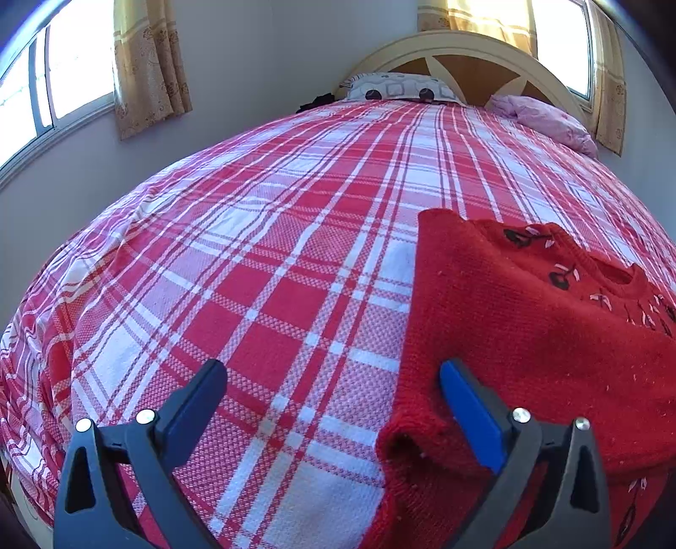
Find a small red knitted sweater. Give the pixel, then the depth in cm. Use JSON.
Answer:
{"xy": [528, 330], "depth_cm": 9.1}

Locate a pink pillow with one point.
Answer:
[545,118]

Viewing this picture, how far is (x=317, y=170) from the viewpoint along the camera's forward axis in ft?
1.007

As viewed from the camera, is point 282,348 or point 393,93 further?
point 393,93

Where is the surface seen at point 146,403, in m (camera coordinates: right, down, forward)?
(-0.105, 0.066, 0.109)

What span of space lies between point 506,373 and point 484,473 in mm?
44

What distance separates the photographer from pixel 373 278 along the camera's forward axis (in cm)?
16.4

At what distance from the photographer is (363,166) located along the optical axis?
1.016ft

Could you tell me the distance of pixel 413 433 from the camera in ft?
0.251

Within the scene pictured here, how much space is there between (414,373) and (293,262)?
0.375 feet

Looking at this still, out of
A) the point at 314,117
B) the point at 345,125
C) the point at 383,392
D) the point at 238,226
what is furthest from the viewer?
the point at 314,117

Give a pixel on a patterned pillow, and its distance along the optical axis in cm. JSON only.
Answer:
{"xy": [397, 87], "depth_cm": 94.7}

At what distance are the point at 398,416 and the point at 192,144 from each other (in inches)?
60.86

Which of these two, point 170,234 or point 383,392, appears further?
point 170,234

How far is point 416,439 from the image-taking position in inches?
2.99

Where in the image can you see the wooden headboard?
(465, 55)

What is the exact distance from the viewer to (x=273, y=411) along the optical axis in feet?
0.356

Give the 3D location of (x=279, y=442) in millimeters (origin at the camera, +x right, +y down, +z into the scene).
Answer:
(-22, 68, 98)

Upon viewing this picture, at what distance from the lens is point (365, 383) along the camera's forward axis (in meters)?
0.116

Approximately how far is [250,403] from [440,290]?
0.109 meters

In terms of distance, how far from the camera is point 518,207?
229 millimetres
